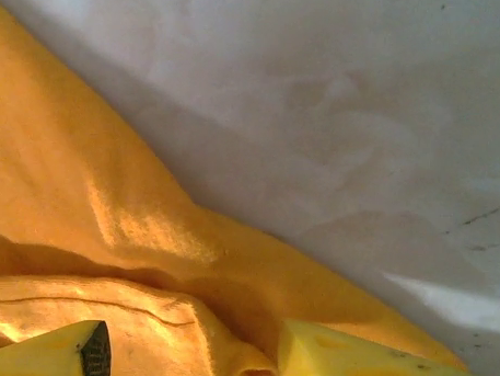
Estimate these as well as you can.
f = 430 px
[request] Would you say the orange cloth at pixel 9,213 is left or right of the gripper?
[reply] left
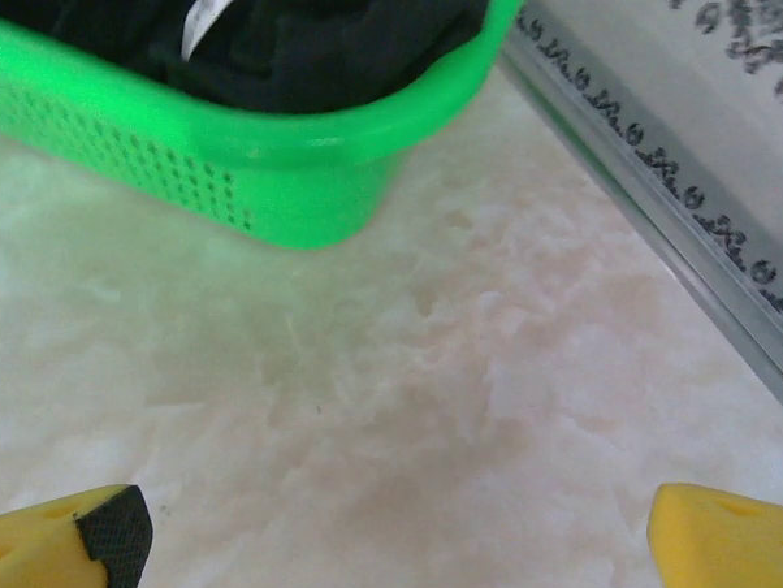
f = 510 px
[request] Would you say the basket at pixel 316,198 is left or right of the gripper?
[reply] left
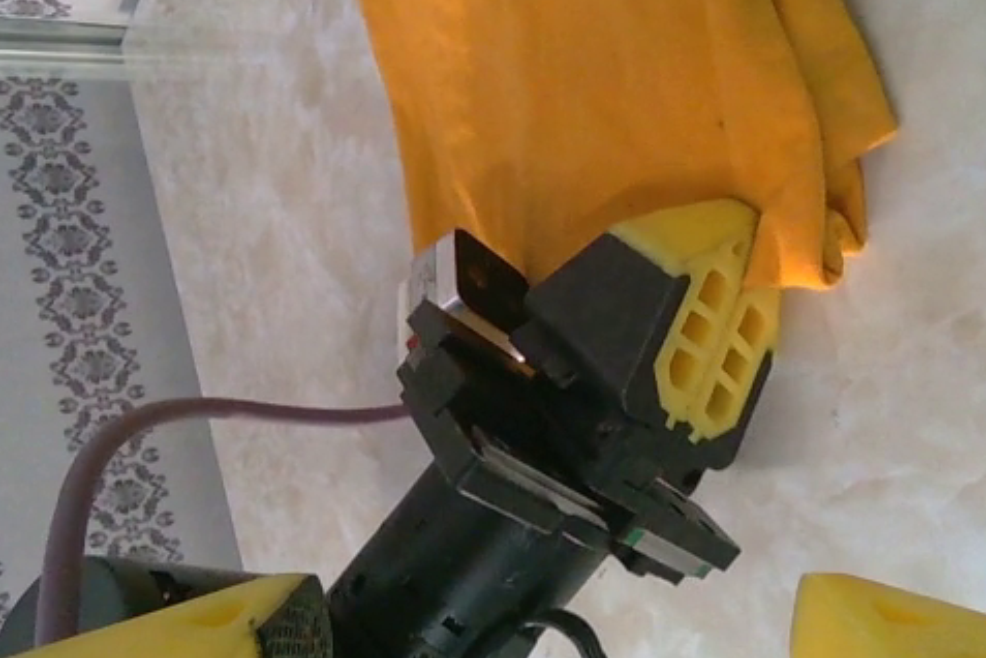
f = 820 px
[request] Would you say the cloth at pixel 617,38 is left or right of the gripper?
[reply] right
